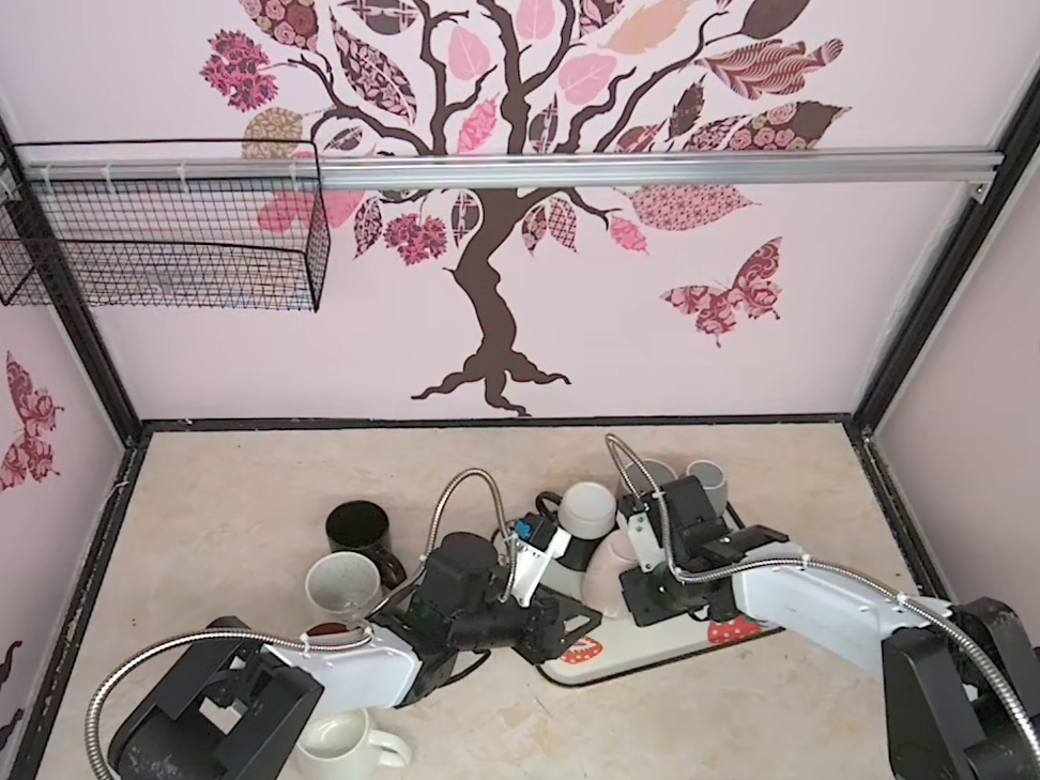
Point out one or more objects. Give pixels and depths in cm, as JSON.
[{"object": "horizontal aluminium rail back", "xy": [470, 169], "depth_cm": 94.5}, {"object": "black wire basket", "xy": [119, 224], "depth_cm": 96.2}]
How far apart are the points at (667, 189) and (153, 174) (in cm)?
63.5
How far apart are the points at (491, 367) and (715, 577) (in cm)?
61.7
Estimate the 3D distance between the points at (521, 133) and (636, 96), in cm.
13.7
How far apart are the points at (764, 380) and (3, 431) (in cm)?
108.5
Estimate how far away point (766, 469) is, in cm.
118.5
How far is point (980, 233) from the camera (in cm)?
99.5
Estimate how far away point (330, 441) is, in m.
1.21
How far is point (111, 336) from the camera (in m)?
1.12
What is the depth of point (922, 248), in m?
1.08
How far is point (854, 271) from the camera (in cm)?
112.1
